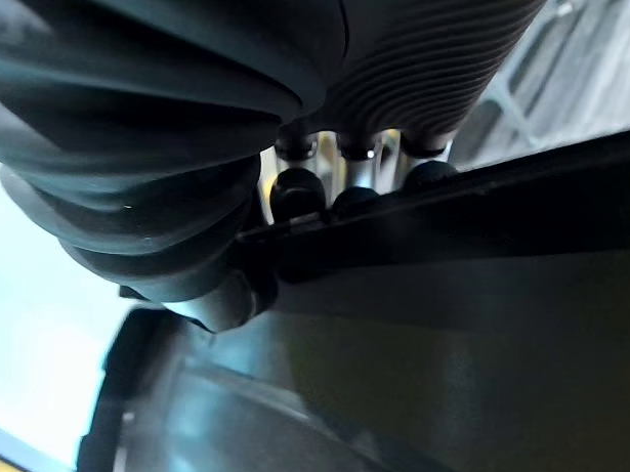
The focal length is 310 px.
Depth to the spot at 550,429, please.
Estimated at 7.5 cm.

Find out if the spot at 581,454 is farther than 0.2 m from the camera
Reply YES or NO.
NO

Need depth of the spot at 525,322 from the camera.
8.5 cm from the camera.

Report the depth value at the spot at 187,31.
The camera is 4.2 cm from the spot at 187,31.

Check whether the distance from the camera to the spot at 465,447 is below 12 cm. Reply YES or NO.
YES

